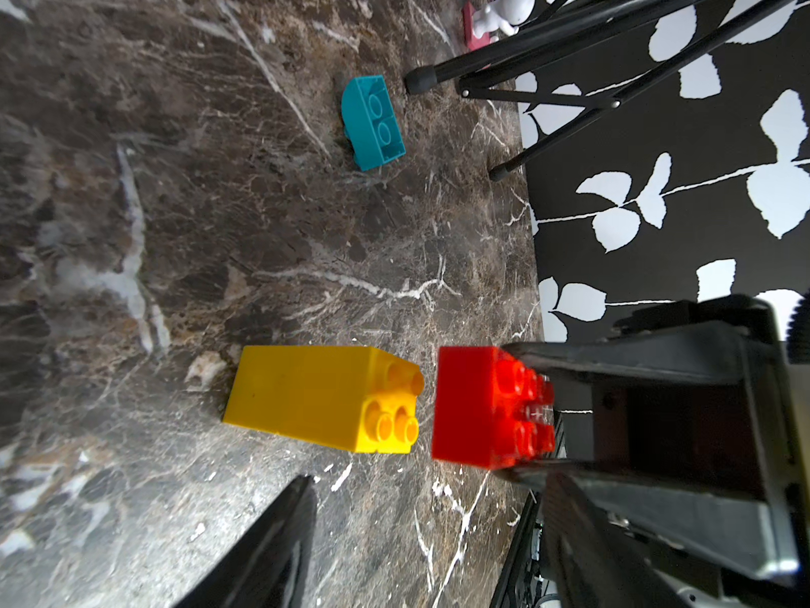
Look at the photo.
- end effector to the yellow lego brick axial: 2.9 centimetres
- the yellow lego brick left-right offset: 3.4 centimetres left
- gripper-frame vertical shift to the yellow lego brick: 0.5 centimetres up
